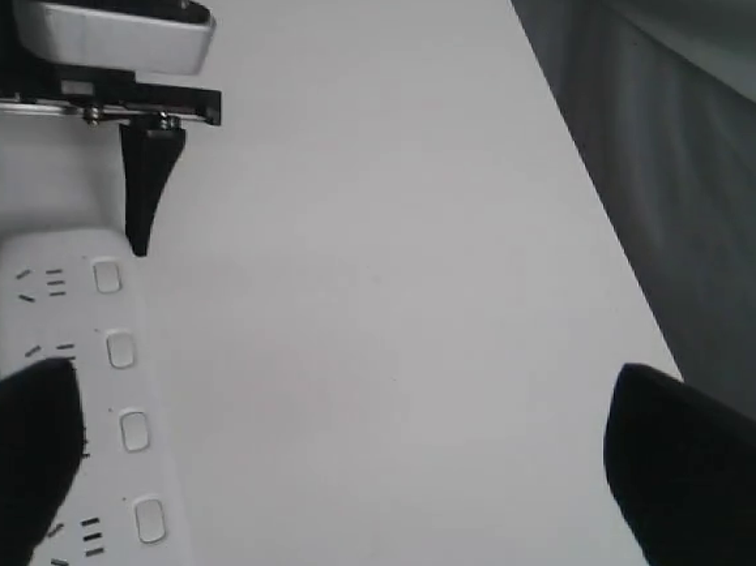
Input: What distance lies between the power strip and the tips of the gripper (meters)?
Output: 0.258
